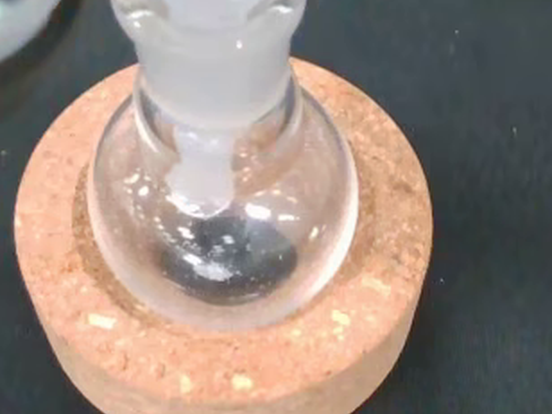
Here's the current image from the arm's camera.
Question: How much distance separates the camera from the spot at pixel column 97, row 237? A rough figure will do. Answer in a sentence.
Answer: The spot at pixel column 97, row 237 sits about 20 centimetres away.

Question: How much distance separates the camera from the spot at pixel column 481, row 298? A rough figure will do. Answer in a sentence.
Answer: The spot at pixel column 481, row 298 sits about 23 centimetres away.

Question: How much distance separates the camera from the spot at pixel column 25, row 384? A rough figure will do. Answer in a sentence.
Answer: The spot at pixel column 25, row 384 sits about 22 centimetres away.

